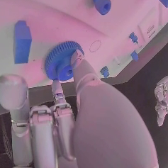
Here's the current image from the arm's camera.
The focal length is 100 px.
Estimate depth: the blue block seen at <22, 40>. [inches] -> around 2.2 in
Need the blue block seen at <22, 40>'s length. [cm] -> around 3.1 cm
